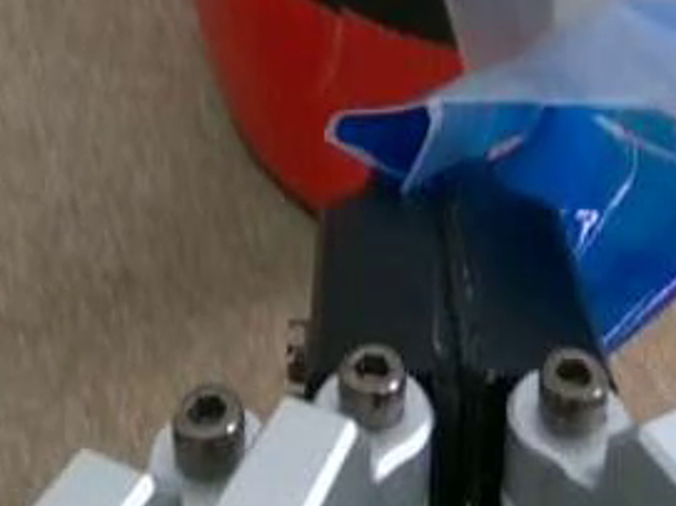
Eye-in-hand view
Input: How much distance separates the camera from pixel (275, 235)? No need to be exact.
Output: 36 cm from the camera.
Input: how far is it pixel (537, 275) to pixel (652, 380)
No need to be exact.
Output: About 27 cm apart.
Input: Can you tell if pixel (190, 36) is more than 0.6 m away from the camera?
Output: no
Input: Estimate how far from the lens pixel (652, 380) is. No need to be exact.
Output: 35 cm or so.
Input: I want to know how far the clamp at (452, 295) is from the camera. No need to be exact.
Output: Estimated at 11 cm.
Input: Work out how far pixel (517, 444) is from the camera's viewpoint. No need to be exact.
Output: 9 cm from the camera.
